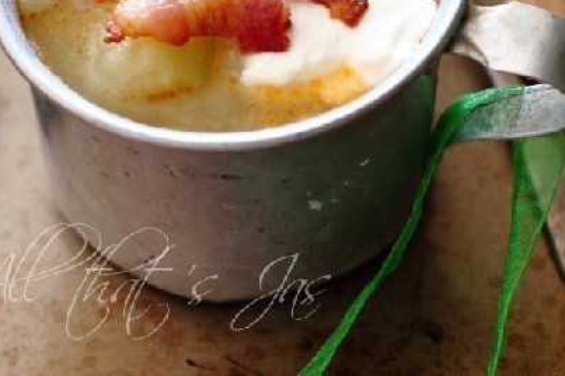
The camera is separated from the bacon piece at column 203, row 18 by 34.3 centimetres.
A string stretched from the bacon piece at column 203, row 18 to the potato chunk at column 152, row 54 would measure 1.1 centimetres.
